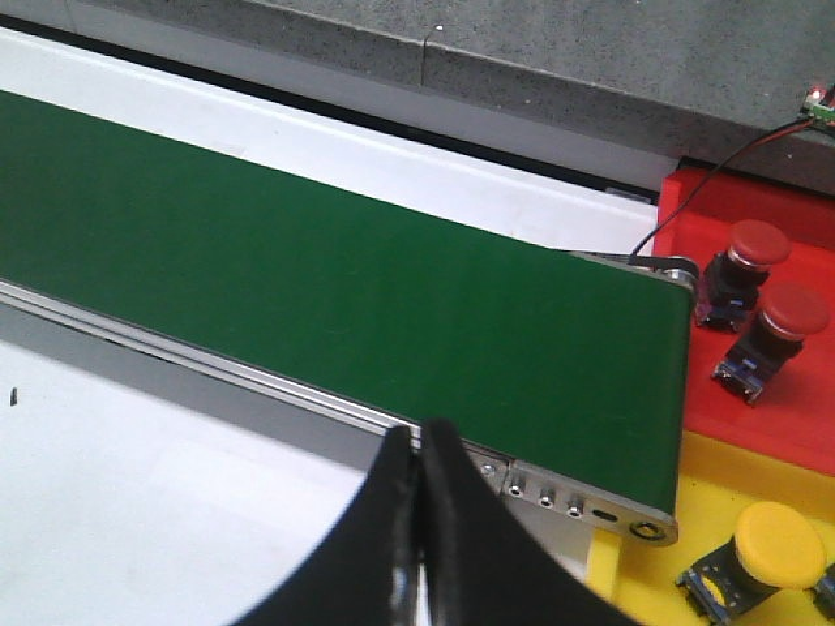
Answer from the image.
> How much jaw opening does the yellow button at (780, 551) require? Use meters. Answer in JSON.
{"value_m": 0.036}
> How much jaw opening does the red button at (758, 241) require? Use meters. Answer in JSON.
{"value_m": 0.035}
